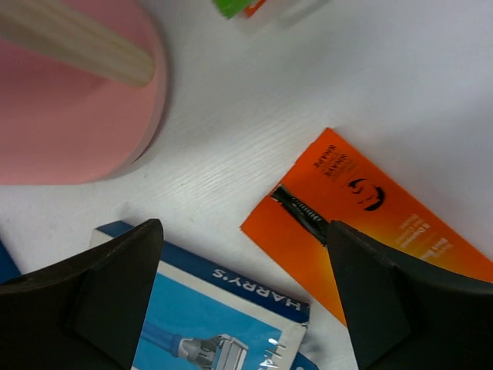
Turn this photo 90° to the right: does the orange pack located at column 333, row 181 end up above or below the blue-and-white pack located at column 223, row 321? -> Below.
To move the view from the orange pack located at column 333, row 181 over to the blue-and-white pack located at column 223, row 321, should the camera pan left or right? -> Left.
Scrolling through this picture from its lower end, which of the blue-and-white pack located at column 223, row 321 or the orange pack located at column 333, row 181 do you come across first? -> The blue-and-white pack.
